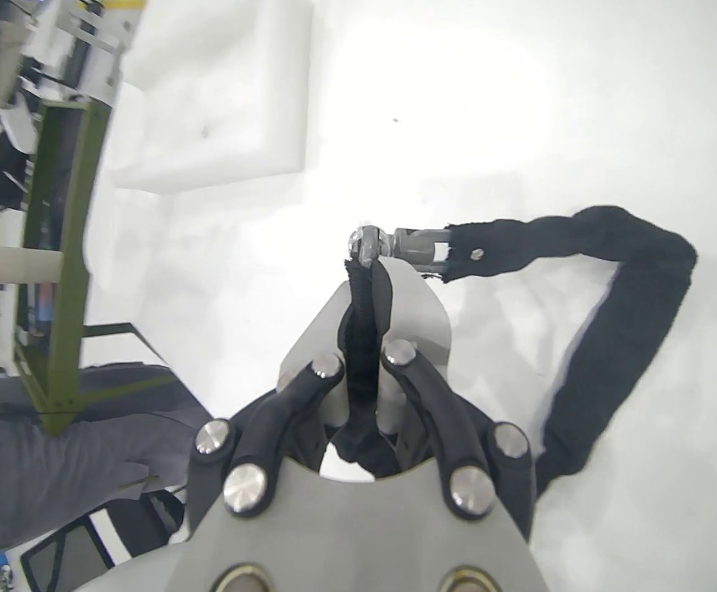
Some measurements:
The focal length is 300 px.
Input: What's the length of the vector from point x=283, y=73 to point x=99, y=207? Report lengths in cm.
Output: About 42.2 centimeters
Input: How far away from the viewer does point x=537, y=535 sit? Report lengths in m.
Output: About 0.184 meters
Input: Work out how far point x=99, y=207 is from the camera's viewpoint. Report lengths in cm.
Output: About 46.1 centimeters
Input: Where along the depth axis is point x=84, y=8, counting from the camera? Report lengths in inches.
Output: About 81.2 inches
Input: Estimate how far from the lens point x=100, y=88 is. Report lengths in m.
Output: About 2.142 meters
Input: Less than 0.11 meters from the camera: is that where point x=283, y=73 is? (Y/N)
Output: N
